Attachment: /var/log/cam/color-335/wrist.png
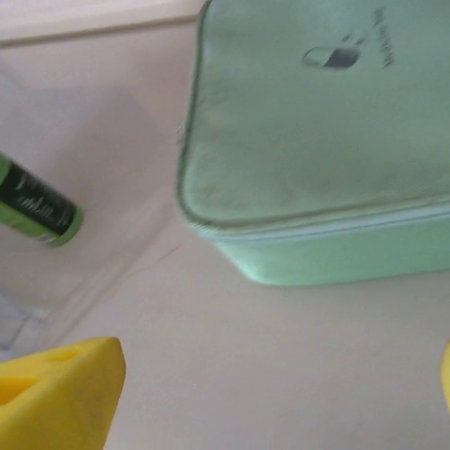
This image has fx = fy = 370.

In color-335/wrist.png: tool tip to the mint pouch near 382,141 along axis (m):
0.123
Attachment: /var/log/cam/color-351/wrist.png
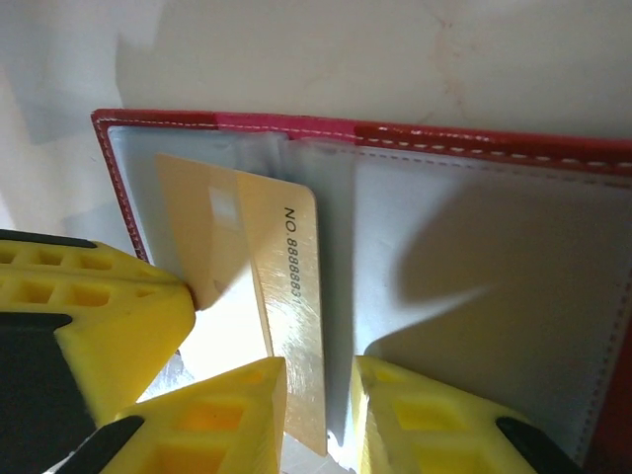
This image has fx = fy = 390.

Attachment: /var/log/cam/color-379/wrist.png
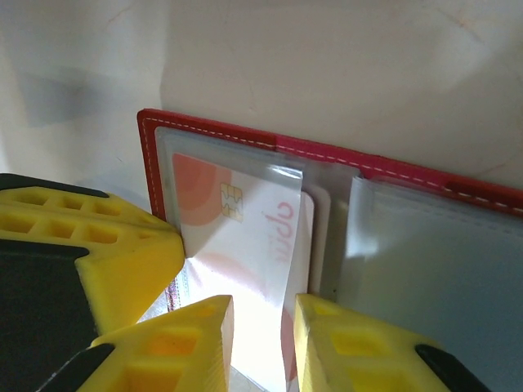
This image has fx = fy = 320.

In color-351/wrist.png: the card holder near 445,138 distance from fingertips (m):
0.062
